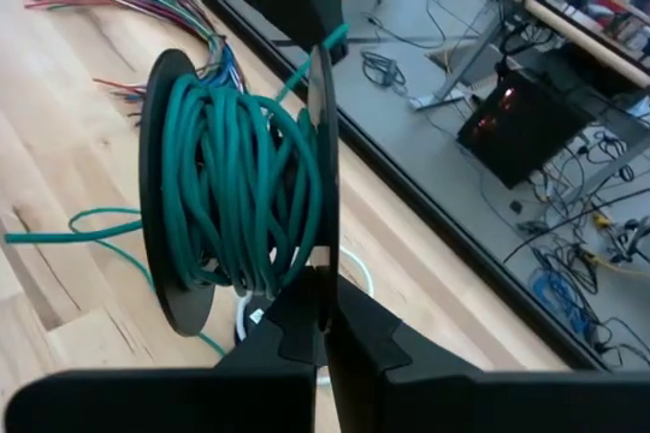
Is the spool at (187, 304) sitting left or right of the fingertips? left
